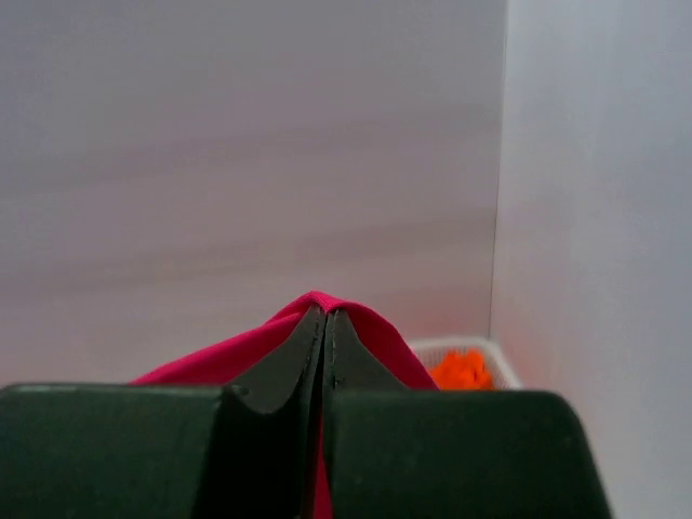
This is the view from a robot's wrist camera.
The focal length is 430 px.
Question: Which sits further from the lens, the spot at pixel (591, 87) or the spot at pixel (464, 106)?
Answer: Farther: the spot at pixel (464, 106)

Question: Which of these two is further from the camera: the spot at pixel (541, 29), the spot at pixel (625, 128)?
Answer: The spot at pixel (541, 29) is more distant.

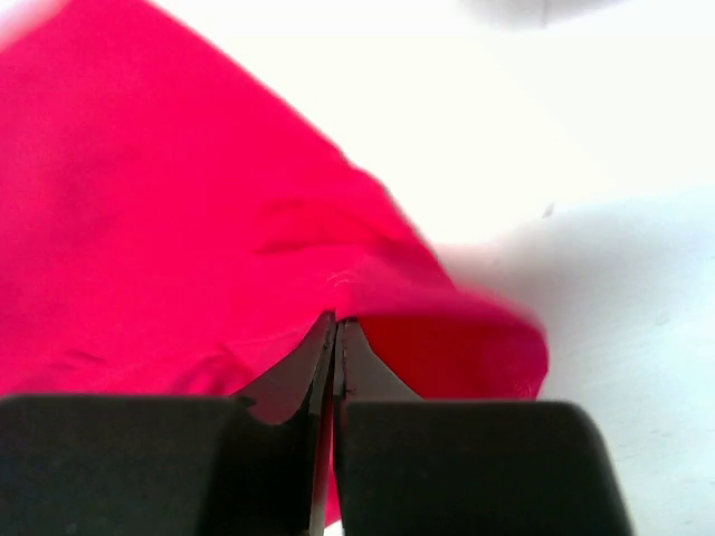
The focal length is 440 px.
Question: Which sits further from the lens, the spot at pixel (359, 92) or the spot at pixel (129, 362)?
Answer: Farther: the spot at pixel (129, 362)

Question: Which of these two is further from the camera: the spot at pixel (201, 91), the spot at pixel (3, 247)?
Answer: The spot at pixel (3, 247) is more distant.

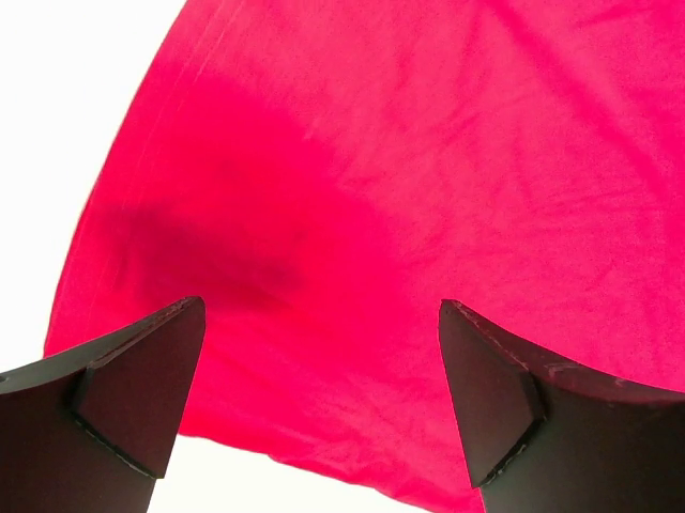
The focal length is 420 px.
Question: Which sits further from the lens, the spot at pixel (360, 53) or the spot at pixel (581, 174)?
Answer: Farther: the spot at pixel (581, 174)

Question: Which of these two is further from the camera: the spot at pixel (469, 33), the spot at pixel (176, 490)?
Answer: The spot at pixel (176, 490) is more distant.

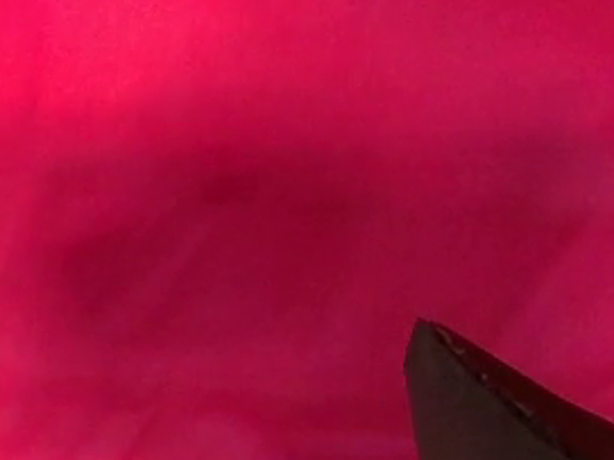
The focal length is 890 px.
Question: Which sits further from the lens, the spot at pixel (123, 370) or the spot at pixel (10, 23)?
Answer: Farther: the spot at pixel (123, 370)

